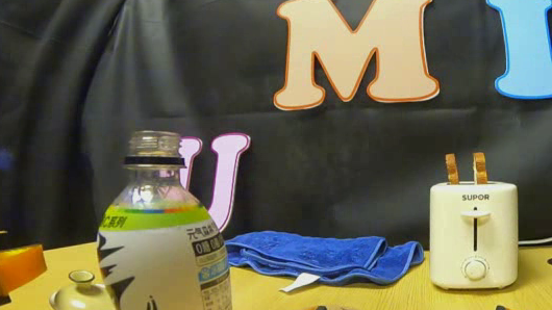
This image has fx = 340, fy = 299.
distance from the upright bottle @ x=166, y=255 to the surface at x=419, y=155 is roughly 63.2 centimeters
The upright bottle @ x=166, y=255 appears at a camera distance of 12.9 centimeters.
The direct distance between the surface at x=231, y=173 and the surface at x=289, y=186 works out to 15.6 centimeters.
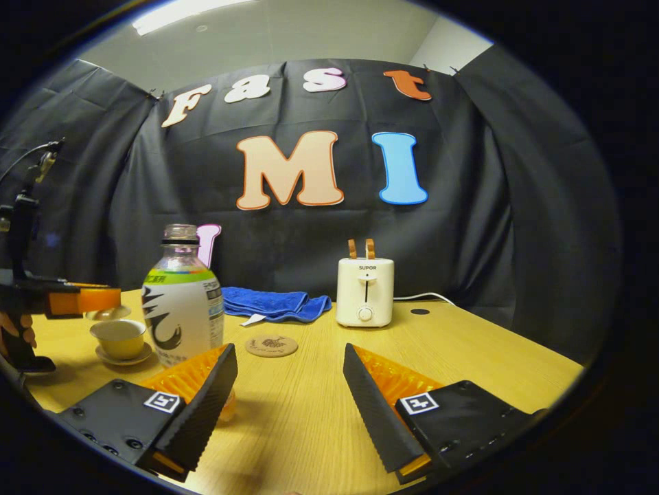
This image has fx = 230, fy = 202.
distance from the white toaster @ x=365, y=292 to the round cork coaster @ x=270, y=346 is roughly 23.1 centimeters
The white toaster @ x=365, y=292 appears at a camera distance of 46.3 centimeters.
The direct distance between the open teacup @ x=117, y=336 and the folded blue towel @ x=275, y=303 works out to 46.7 centimeters.
